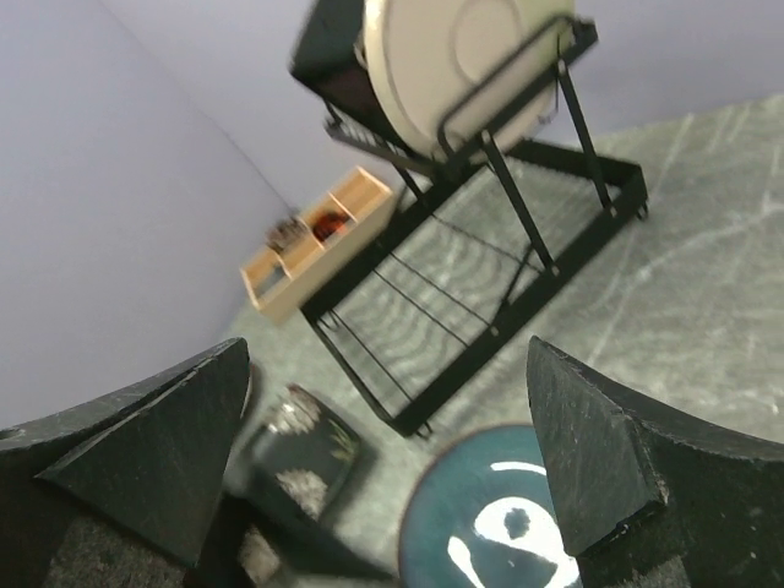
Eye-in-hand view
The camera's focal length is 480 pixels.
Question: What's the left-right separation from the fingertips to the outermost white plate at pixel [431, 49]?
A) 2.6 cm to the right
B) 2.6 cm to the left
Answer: A

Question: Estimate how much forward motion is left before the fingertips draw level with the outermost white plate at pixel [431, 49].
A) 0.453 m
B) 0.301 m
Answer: B

